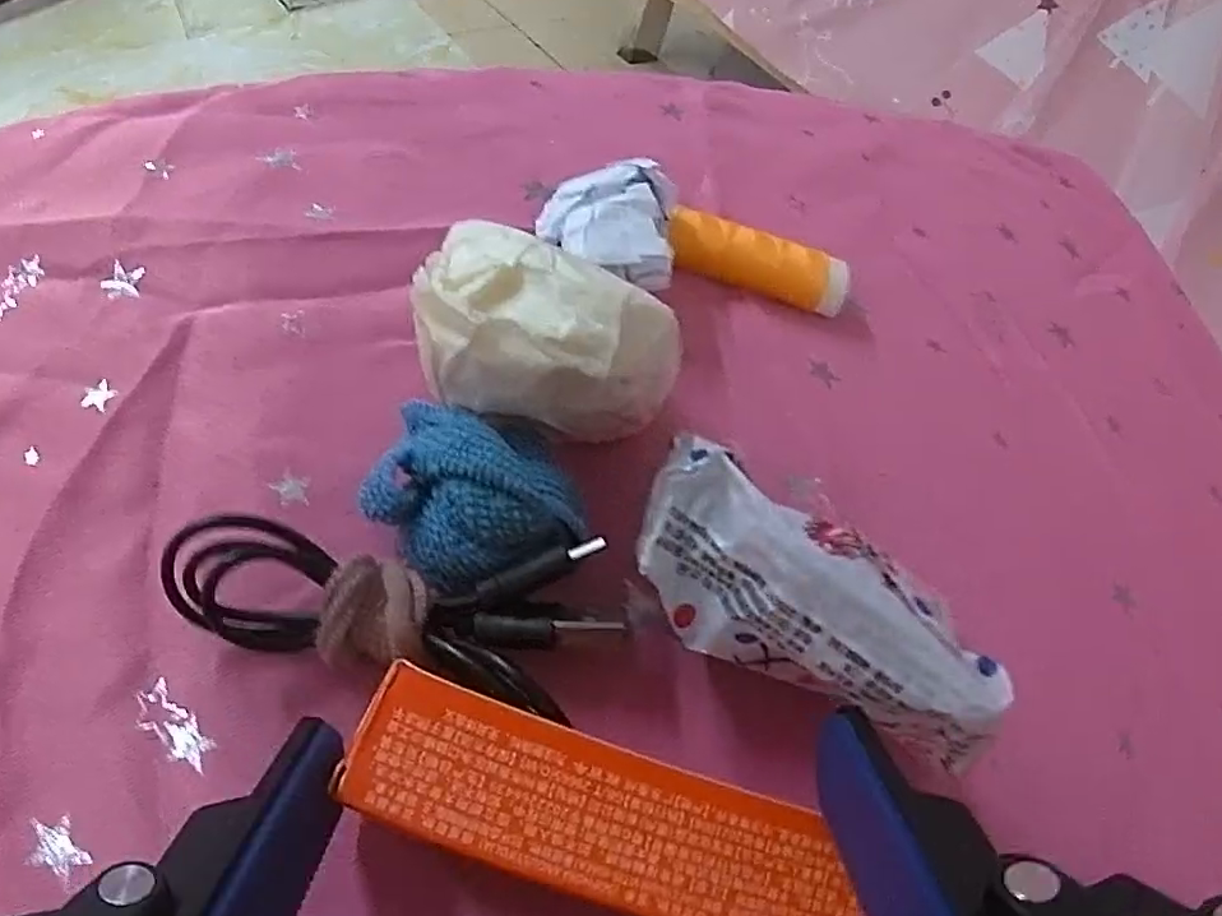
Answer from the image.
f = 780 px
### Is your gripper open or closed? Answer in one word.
Open

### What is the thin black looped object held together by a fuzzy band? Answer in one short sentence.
It is a bundled black cable.

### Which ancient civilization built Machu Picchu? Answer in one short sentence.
Machu Picchu was built by the Inca.

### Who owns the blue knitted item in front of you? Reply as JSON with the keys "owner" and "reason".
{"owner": null, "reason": "The photo doesn't show who owns the blue knitted item."}

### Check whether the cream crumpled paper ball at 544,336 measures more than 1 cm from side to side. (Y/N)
Y

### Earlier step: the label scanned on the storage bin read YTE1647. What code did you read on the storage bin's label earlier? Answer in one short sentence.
The storage bin's label read YTE1647.

